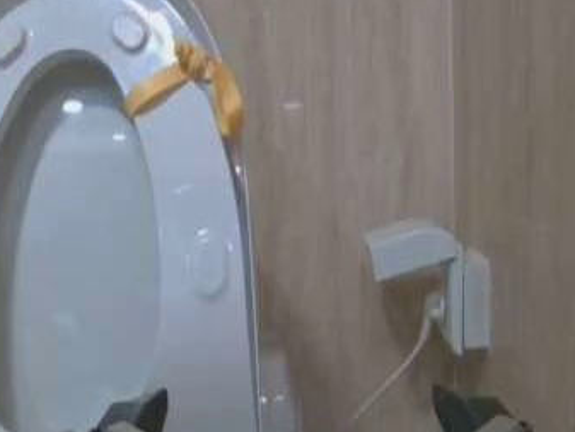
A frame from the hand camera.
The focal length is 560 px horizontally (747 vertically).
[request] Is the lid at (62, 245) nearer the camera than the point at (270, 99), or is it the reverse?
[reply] the lid at (62, 245)
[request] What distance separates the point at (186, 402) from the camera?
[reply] 0.456 m
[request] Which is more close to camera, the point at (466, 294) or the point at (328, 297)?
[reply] the point at (466, 294)
